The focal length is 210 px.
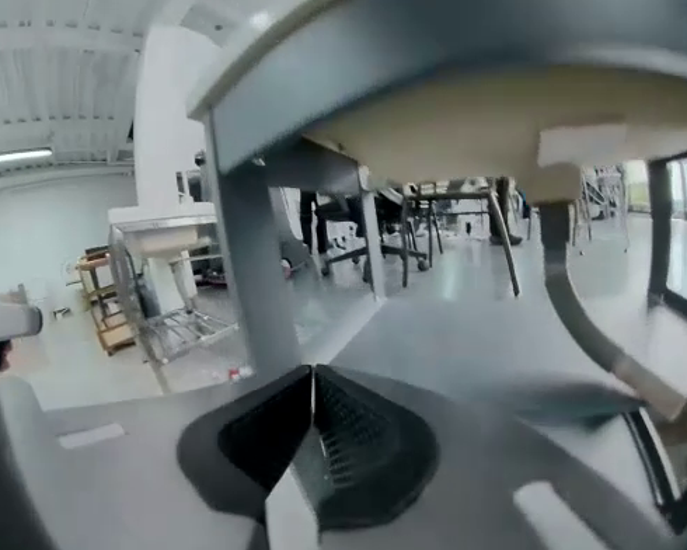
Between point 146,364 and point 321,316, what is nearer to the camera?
point 321,316

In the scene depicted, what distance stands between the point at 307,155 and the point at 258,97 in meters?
0.153

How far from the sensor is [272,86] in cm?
11.7

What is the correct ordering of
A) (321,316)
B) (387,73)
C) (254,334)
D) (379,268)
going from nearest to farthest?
(387,73) → (254,334) → (379,268) → (321,316)

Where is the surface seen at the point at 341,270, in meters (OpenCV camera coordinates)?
(-0.014, -0.034, 1.467)

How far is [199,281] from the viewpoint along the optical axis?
1.506 meters

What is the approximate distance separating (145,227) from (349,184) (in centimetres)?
71.7

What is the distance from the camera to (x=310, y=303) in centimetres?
89.4

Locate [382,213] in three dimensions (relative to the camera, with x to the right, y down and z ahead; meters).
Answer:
(0.208, -0.322, 1.094)

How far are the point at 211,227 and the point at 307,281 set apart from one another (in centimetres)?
64.0

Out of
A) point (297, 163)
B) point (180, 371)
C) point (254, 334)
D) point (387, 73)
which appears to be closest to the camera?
point (387, 73)

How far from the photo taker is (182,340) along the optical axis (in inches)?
30.78

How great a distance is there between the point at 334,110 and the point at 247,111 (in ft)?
0.274

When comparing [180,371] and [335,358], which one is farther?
[180,371]

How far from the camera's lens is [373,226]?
48.6cm

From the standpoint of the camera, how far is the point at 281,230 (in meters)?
1.396

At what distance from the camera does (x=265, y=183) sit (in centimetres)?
21.2

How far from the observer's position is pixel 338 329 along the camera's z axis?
1.179 feet

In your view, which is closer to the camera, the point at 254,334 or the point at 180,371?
the point at 254,334

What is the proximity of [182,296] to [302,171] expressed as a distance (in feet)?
3.130

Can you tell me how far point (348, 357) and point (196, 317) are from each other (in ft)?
3.426

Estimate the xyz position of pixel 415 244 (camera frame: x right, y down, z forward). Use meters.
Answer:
(0.514, -0.209, 1.468)

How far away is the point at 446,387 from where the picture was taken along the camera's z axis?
214mm
